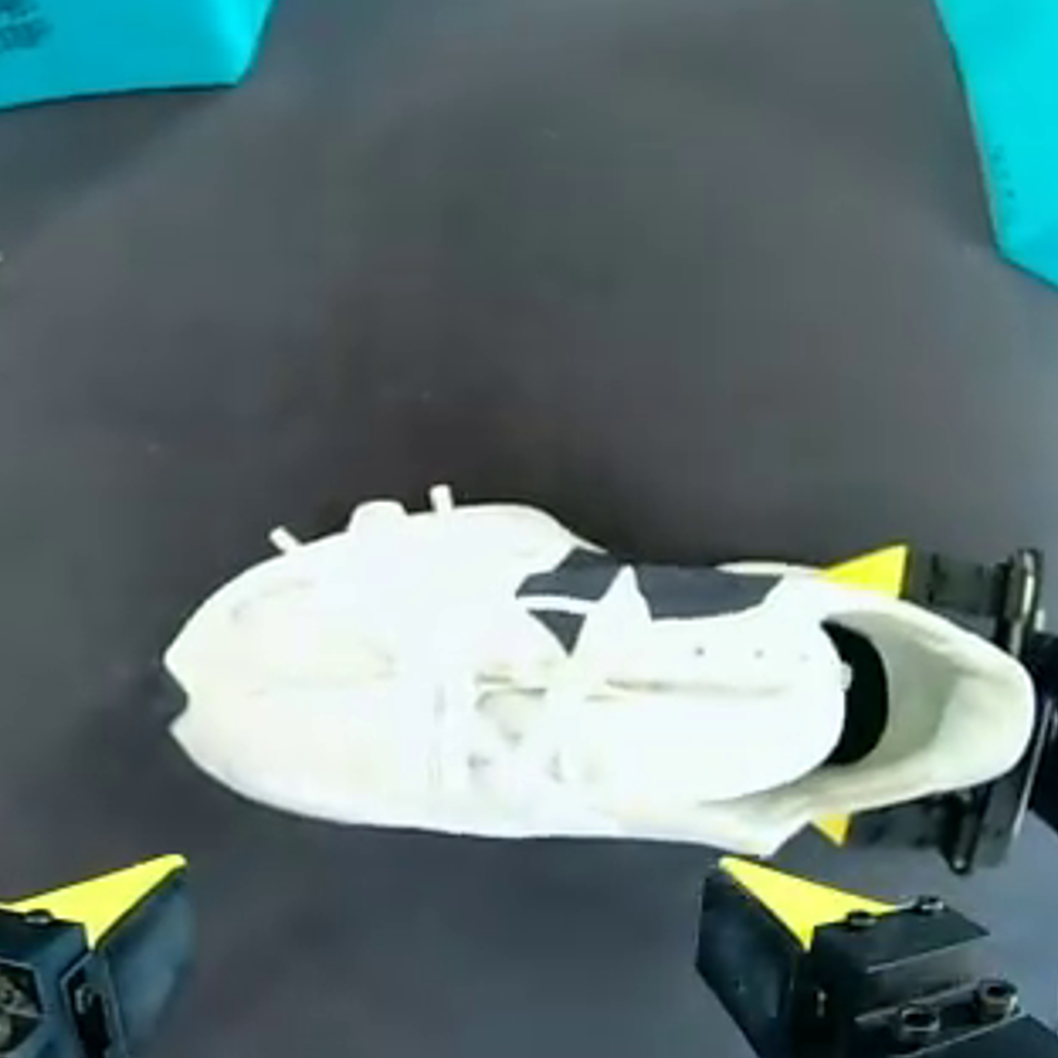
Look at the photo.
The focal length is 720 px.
The width of the shoe near <435, 669> is 3.3 inches.
